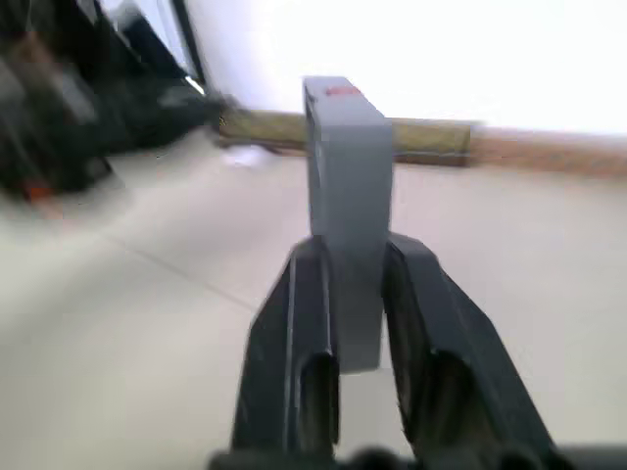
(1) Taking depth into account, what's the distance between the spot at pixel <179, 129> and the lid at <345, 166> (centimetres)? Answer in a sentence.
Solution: They're about 10.6cm apart.
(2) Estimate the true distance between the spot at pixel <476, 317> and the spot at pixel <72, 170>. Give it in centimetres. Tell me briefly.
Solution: Estimated: 15.4cm.
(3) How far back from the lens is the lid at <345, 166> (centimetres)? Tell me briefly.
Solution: 7.8cm or so.
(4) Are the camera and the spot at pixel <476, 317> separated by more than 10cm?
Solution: No.
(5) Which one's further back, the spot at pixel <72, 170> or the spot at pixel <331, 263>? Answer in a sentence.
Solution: The spot at pixel <72, 170> sits farther back.
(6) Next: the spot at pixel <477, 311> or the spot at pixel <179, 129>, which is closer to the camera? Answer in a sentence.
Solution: That's the spot at pixel <477, 311>.
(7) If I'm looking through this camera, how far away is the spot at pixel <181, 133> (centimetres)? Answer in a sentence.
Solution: It's roughly 15.9cm from the lens.
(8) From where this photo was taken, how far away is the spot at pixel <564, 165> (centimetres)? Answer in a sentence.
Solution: Its depth is about 41.7cm.
